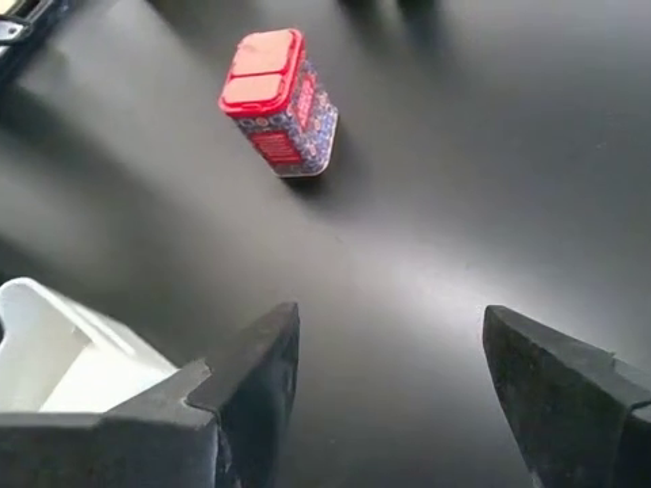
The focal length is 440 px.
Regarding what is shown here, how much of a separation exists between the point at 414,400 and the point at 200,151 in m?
0.280

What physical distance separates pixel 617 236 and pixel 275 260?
222mm

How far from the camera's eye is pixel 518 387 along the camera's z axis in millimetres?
85

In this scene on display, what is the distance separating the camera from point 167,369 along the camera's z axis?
29.3cm

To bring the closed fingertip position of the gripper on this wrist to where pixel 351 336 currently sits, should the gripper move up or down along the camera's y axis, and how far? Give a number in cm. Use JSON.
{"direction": "down", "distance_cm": 4.0}

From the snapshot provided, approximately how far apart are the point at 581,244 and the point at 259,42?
24.2 centimetres

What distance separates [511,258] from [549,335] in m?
0.194

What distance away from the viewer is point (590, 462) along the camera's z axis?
0.210ft

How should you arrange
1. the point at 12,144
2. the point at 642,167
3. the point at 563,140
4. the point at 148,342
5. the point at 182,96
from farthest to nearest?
the point at 12,144, the point at 182,96, the point at 148,342, the point at 563,140, the point at 642,167

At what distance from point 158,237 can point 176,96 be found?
15.6cm

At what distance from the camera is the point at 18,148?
503mm

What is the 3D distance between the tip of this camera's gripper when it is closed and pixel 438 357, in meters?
0.163

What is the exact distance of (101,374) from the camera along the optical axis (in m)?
0.327

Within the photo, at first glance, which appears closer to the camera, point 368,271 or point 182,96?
point 368,271

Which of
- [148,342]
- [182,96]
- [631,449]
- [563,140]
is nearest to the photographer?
[631,449]

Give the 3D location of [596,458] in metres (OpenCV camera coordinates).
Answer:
(0.040, 0.032, 0.063)

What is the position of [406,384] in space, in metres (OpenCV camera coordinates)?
(0.048, 0.083, 0.256)

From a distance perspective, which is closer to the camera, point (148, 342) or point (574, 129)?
point (574, 129)

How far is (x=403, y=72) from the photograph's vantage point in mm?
357

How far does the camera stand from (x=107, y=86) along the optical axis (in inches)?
19.47

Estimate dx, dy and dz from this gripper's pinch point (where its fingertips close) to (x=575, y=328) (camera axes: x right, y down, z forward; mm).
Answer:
(122, 28, 128)

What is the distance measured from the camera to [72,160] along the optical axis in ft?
1.507

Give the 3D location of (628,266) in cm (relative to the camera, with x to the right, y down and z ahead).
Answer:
(17.3, 1.3, 23.9)

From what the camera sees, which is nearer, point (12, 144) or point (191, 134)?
point (191, 134)

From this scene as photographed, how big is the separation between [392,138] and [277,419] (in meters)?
0.278

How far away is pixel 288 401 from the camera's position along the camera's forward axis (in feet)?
0.311

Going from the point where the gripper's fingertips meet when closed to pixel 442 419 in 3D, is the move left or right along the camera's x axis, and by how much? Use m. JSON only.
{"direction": "right", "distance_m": 0.048}
